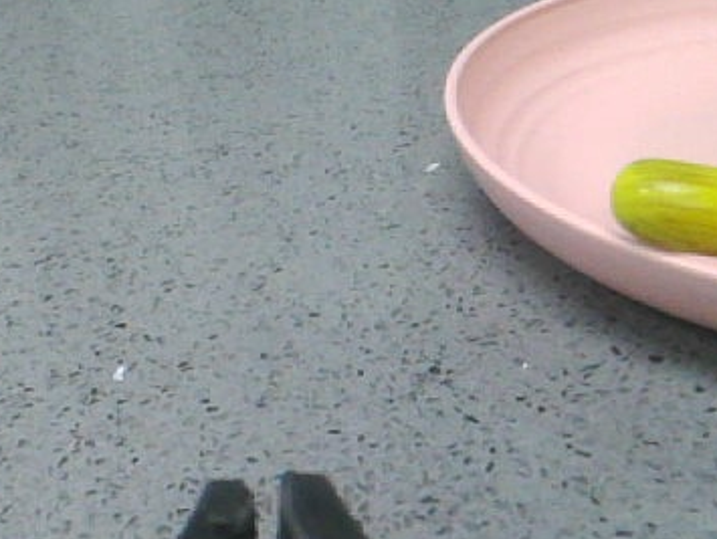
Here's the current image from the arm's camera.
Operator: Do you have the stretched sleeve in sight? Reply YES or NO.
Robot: NO
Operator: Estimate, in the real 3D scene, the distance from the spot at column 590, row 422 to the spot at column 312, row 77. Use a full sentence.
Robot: The actual distance between the spot at column 590, row 422 and the spot at column 312, row 77 is close to 202 millimetres.
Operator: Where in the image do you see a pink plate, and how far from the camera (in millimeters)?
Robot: column 625, row 91, 323 millimetres
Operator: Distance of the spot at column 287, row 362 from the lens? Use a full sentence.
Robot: The spot at column 287, row 362 lies at roughly 220 millimetres from the camera.
